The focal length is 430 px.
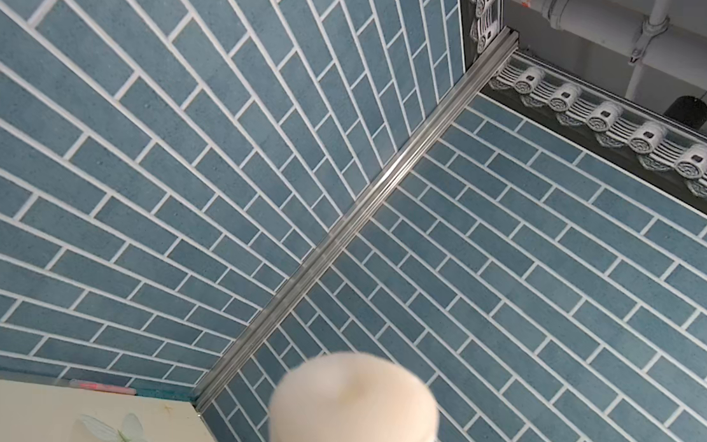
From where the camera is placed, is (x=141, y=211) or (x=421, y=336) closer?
(x=141, y=211)

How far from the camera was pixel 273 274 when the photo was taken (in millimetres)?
818

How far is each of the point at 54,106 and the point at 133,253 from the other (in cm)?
20.6

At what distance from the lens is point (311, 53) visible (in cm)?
62.5

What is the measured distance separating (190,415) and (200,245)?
31.9 centimetres

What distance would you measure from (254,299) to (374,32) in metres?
0.48

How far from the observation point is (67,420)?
0.52 metres

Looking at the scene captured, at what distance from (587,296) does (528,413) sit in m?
0.20

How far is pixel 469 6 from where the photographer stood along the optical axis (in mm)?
812

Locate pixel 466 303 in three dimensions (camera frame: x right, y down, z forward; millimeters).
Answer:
(200, 143, 753)

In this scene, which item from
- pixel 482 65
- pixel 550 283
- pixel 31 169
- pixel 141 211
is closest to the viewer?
pixel 31 169

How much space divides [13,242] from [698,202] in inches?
37.61

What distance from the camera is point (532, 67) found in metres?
0.90

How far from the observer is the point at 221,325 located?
790mm

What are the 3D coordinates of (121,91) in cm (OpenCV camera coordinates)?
(-24.9, -12.4, 47.5)

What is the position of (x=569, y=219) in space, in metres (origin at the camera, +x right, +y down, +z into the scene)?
(0.371, 0.005, 0.757)

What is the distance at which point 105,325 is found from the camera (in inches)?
23.78

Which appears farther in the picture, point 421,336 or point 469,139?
point 469,139

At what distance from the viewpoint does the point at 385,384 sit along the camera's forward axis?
0.06 m

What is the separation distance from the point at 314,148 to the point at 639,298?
563mm

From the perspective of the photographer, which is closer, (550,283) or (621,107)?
(550,283)

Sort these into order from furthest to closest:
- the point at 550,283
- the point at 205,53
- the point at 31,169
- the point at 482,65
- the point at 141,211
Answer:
the point at 482,65 → the point at 550,283 → the point at 141,211 → the point at 205,53 → the point at 31,169

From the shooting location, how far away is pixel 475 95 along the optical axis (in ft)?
3.01
